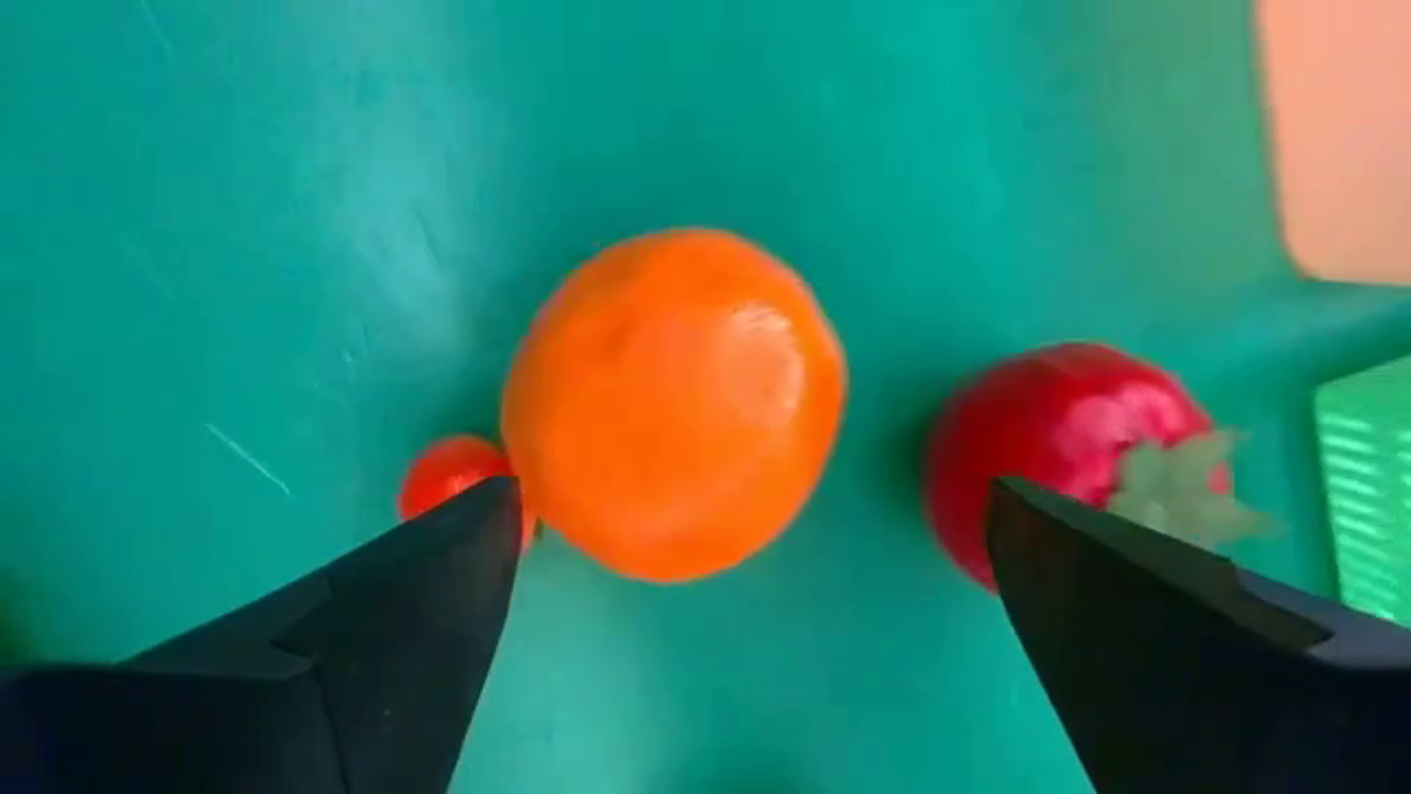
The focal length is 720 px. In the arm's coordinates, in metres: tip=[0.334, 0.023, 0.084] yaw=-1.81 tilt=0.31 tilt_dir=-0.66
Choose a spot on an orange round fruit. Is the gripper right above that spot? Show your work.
Orange round fruit: pixel (677, 384)
Where the gripper would land: (738, 479)
Error right in the picture ≈ -0.012 m
Error up in the picture ≈ 0.018 m
Picture right, in the arm's axes = (cos(yaw), sin(yaw)) = (cos(-1.81), sin(-1.81)) = (-0.237, -0.972)
Picture up, in the arm's axes = (-sin(yaw), cos(yaw)) = (0.972, -0.237)
Move = error right × picture right + error up × picture up = -0.012 × (-0.237, -0.972) + 0.018 × (0.972, -0.237) = (0.020, 0.007) m
Goal = tip + move = (0.334, 0.023) + (0.020, 0.007) = (0.354, 0.030) m
Length of the move = √(0.020² + 0.007²) = 0.021 m
Lined up (within 0.02 m)? 0.021 ≥ 0.02, so no
